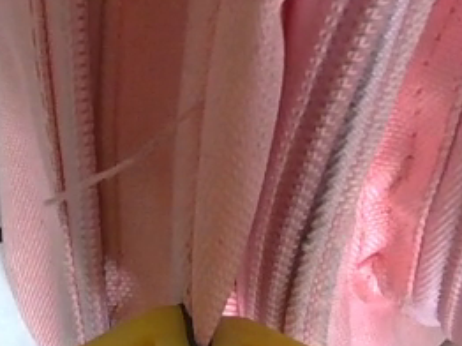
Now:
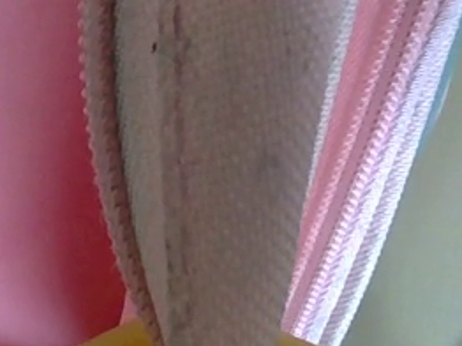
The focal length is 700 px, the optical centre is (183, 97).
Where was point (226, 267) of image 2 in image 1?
moved
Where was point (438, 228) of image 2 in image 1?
out of view
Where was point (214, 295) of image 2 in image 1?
moved
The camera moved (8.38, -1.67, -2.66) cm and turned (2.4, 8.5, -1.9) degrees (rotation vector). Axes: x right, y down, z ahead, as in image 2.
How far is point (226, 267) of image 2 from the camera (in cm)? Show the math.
In image 1: it moved, so can't triangulate
Depth: about 6.4 cm
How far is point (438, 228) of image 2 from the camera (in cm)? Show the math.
In image 1: out of view, so can't triangulate
Depth: about 67.8 cm
